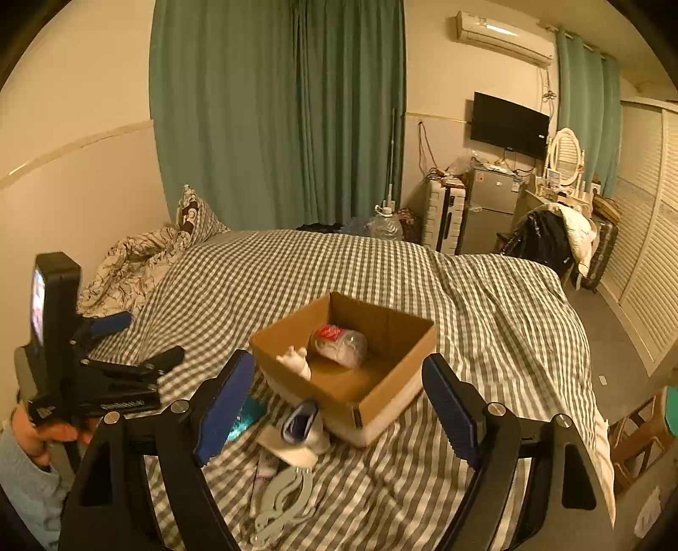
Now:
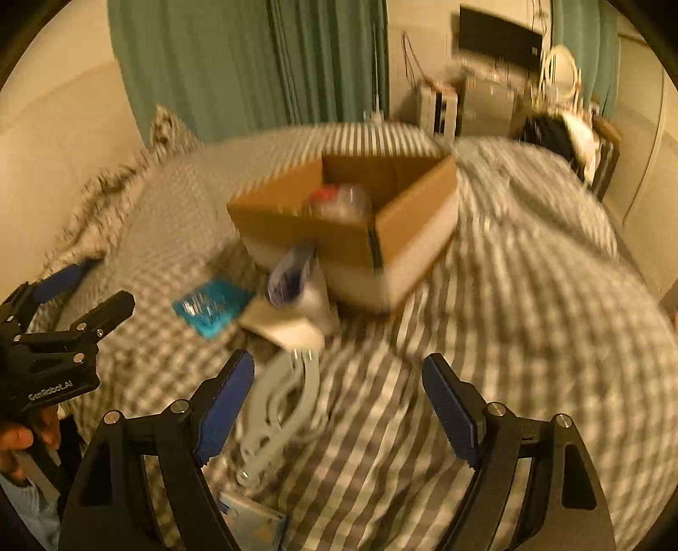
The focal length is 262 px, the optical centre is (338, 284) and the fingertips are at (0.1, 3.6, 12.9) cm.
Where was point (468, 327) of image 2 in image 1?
[420, 463]
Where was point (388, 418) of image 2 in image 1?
[355, 515]
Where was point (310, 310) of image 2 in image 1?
[310, 443]
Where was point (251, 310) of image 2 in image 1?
[265, 433]
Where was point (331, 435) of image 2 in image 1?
[316, 520]
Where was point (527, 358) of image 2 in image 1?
[453, 490]
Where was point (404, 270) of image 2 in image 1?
[380, 421]
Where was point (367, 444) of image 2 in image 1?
[339, 529]
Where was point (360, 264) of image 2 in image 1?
[347, 423]
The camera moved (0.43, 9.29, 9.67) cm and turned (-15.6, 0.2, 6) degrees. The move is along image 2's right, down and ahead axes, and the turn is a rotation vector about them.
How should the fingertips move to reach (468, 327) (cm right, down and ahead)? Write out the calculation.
Same point in image 1: (420, 463)
Lens distortion: too large to triangulate
Depth by eye ~ 20.5 cm
Right of the camera ~ 11.3 cm
Down from the camera ~ 3.8 cm
From the fingertips = (right, down, depth) - fingertips = (11.3, 3.8, 20.5) - (0.1, 3.6, 12.9) = (11.2, 0.2, 7.6) cm
Is that point where the fingertips would close? no
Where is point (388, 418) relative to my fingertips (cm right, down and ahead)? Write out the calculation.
Same point in image 1: (355, 515)
Lens distortion: too large to triangulate
Depth by eye ~ 17.5 cm
Right of the camera ~ 3.7 cm
Down from the camera ~ 10.1 cm
From the fingertips = (right, down, depth) - fingertips = (3.7, 10.1, 17.5) - (0.1, 3.6, 12.9) = (3.6, 6.5, 4.6) cm
Is that point where the fingertips would close? no
